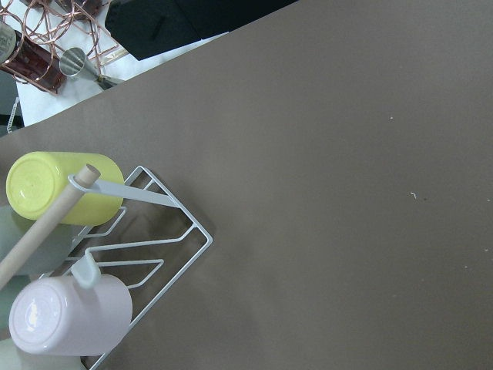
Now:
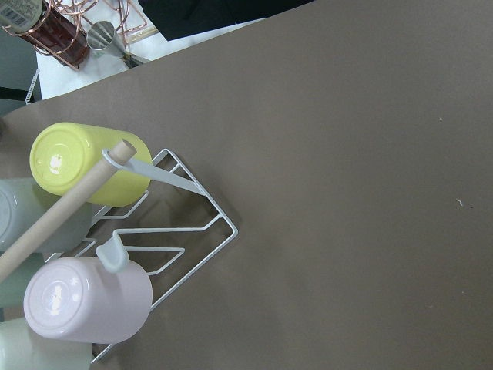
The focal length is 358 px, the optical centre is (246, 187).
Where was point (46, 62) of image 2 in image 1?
[26, 90]
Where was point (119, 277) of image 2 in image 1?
[97, 292]
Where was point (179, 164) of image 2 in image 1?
[153, 180]
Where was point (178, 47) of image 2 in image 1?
[149, 65]
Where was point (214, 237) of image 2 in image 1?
[190, 246]
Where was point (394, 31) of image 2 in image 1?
[345, 39]
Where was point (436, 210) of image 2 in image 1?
[394, 206]
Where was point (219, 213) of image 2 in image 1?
[193, 223]
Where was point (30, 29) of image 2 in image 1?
[6, 60]
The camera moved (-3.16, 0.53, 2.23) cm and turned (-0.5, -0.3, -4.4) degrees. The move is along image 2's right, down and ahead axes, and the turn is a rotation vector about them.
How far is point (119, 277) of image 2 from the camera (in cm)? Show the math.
Same point in image 1: (97, 292)
Lens distortion: small
Corrected for the turn = (97, 292) rotated by (0.5, 0.3, 4.4) degrees = (92, 277)
Parallax in x = 92 - 119 = -27 px
Pixels from centre = 92 - 246 = -154 px
Depth = (focal length * move right - pixels from centre * move ahead) / parallax = (358 * (-3.16) - (-154) * 2.23) / (-27) = (-1131.28 - (-343.42)) / (-27) = -787.86 / (-27) = 29.2 cm
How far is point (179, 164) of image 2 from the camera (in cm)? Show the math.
Same point in image 1: (153, 180)
Lens distortion: small
Corrected for the turn = (153, 180) rotated by (0.5, 0.3, 4.4) degrees = (156, 170)
Parallax in x = 156 - 179 = -23 px
Pixels from centre = 156 - 246 = -90 px
Depth = (focal length * move right - pixels from centre * move ahead) / parallax = (358 * (-3.16) - (-90) * 2.23) / (-23) = (-1131.28 - (-200.7)) / (-23) = -930.58 / (-23) = 40.5 cm
